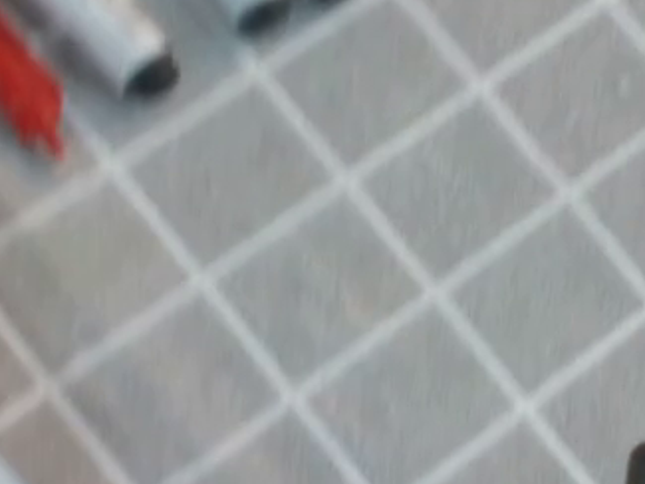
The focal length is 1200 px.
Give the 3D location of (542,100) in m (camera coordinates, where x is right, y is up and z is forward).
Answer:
(0.060, 0.039, 0.336)

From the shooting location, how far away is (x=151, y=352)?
301 mm

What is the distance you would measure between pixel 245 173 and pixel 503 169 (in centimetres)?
7.0

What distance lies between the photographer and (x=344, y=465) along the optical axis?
0.303 meters

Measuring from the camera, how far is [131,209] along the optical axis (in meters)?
0.307

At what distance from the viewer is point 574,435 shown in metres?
0.316

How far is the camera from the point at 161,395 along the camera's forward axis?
29.8 cm

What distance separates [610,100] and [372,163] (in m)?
0.071

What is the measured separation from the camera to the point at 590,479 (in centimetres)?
31.4

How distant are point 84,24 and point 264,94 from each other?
0.050 meters

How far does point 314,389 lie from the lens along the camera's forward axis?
1.004ft

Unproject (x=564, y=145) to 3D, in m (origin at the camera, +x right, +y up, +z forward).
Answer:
(0.066, 0.026, 0.334)

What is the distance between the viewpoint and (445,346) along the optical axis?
1.034ft

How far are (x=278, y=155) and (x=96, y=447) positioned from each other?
0.294 ft

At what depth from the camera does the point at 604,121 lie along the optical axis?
338mm

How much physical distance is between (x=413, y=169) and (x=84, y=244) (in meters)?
0.090

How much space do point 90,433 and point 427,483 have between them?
0.086 metres

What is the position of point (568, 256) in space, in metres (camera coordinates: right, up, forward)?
(0.066, -0.004, 0.327)
